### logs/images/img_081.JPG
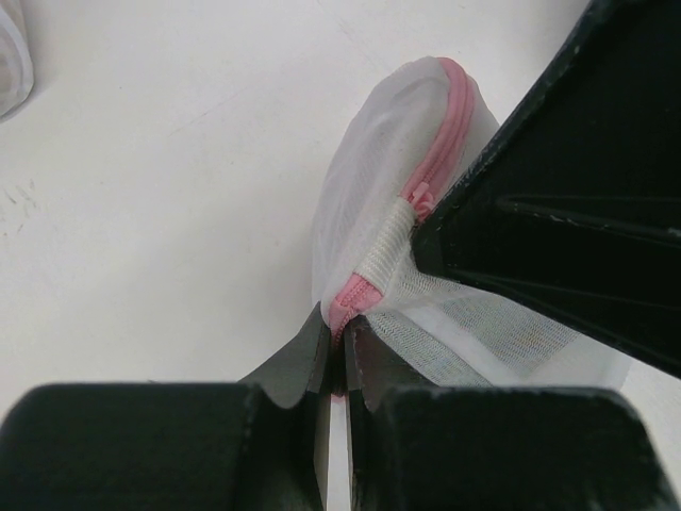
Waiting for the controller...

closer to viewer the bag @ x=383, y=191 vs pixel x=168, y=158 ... the bag @ x=383, y=191
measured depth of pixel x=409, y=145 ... 0.130 m
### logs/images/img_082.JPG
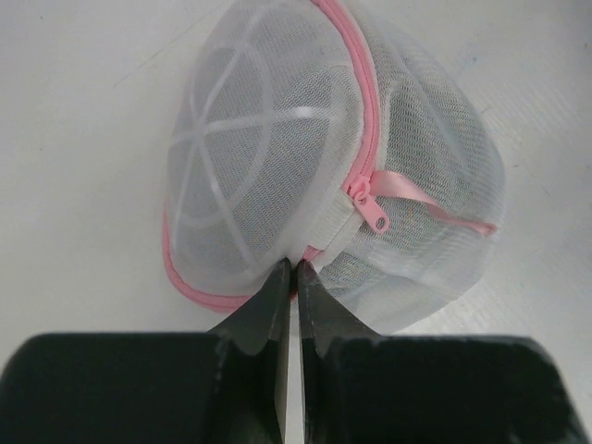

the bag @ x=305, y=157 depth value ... 0.148 m
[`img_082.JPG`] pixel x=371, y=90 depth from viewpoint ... 0.143 m
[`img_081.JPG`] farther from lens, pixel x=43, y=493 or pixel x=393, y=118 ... pixel x=393, y=118
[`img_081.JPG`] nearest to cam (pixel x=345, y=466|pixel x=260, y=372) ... pixel x=260, y=372
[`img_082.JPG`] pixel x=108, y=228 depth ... 0.246 m
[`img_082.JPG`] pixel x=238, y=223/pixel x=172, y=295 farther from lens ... pixel x=172, y=295
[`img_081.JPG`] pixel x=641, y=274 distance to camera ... 0.077 m
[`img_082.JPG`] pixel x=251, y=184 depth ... 0.162 m
